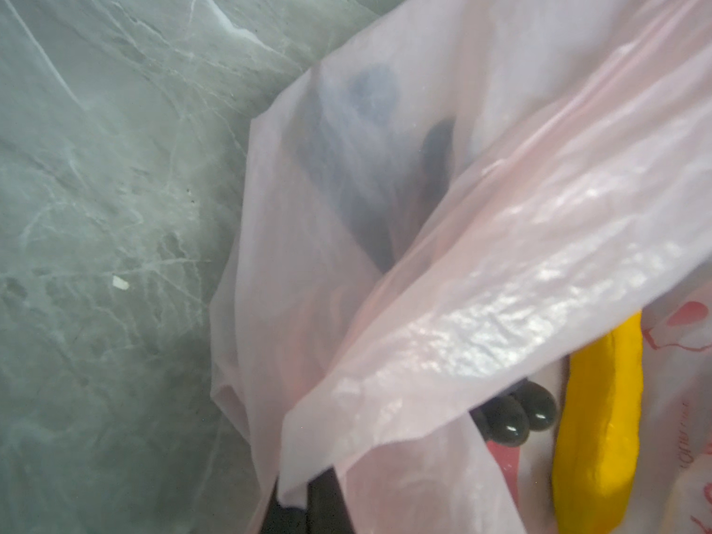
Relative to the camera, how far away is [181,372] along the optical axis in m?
0.108

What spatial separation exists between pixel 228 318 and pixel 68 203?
2.72 inches

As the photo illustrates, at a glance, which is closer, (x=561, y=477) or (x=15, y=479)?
(x=15, y=479)

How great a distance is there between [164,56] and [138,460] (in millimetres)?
150

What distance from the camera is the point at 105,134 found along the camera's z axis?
110 millimetres

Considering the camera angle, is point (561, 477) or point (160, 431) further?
point (561, 477)

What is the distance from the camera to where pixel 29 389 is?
0.086 m

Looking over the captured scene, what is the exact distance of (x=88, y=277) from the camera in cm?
9.9

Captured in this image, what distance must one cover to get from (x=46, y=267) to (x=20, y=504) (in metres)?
0.069

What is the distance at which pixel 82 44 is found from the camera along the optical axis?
111mm

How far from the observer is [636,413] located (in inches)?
6.92

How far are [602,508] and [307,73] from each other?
0.239 metres

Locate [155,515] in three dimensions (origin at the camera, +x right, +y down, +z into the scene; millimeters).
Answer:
(-67, 78, 96)

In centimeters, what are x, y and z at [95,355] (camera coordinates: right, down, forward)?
(-8.9, 2.9, 9.6)

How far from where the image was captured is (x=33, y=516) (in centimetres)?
8.1

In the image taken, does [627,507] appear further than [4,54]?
Yes

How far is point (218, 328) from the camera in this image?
0.117 metres

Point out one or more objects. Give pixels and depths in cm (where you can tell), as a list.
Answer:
- banana (599, 425): 16.9 cm
- plastic bag (511, 230)
